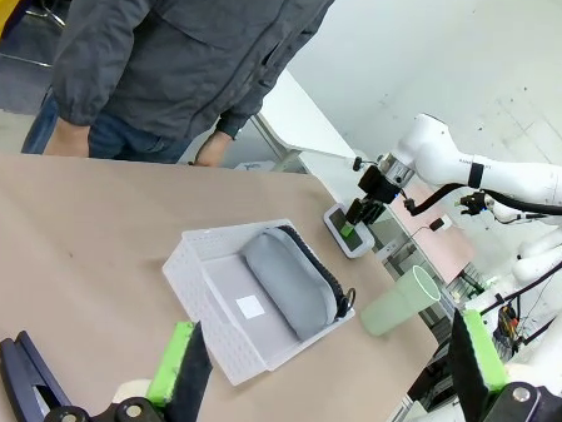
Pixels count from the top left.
measured depth of the surface at (379, 381) = 82.3 centimeters
lens-to-surface at (70, 104) distance = 58.5 centimeters
front-most of the surface at (404, 15), the surface at (89, 288) = The surface at (89, 288)
depth of the surface at (508, 5) = 351.9 centimeters
